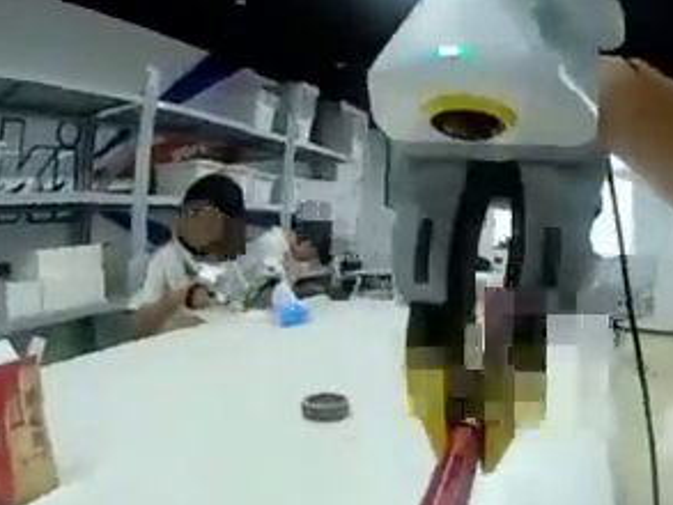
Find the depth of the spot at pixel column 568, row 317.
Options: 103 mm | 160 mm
160 mm
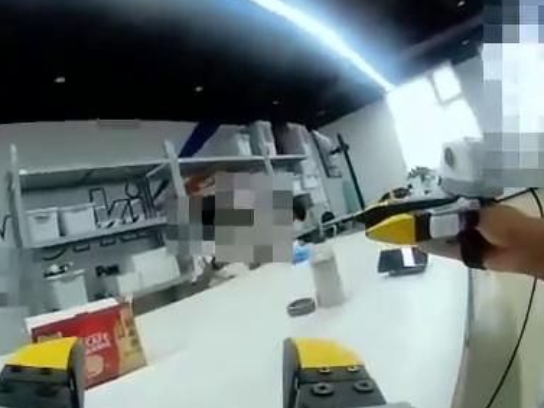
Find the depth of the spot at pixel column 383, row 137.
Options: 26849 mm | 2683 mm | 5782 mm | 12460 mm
5782 mm
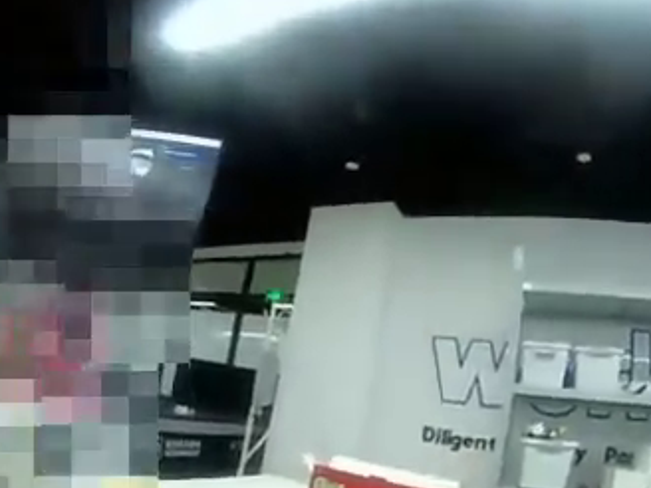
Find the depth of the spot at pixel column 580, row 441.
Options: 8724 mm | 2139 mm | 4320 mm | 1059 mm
2139 mm
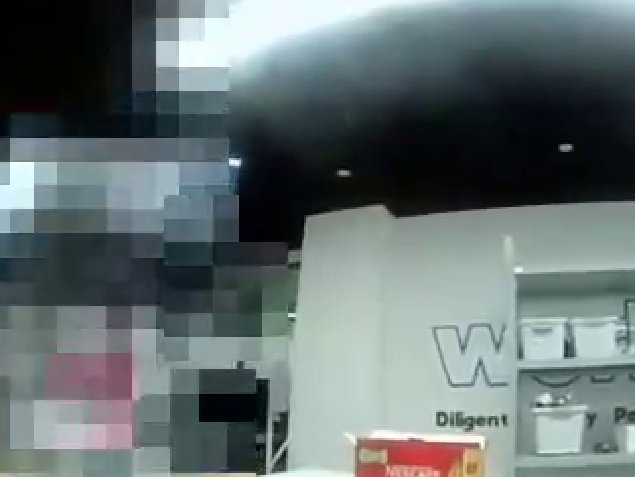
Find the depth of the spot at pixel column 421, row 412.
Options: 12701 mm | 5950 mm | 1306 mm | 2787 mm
2787 mm
